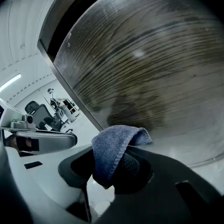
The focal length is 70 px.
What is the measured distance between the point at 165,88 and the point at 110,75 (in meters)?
0.059

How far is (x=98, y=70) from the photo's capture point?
2.60 inches

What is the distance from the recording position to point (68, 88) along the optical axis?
9.8 centimetres

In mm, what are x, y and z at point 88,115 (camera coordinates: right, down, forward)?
(-45, 7, 126)

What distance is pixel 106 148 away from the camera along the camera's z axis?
68 mm

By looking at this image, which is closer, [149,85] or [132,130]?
[149,85]

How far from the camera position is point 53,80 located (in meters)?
2.817

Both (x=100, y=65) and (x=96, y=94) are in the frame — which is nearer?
(x=100, y=65)

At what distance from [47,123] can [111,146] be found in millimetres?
1551

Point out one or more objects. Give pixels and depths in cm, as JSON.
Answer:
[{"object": "blue cloth", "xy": [114, 146], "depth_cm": 6.8}, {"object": "cabinet door", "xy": [153, 66], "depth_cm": 4.7}]

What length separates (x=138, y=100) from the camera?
74 millimetres

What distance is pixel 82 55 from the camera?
58mm

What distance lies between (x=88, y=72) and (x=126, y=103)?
0.062m

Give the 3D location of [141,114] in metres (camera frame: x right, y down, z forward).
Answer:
(0.039, 0.003, 0.084)

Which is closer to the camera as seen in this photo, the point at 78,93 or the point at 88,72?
the point at 88,72

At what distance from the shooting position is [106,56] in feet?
0.179

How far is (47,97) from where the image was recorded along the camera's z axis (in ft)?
8.659

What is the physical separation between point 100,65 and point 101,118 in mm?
85
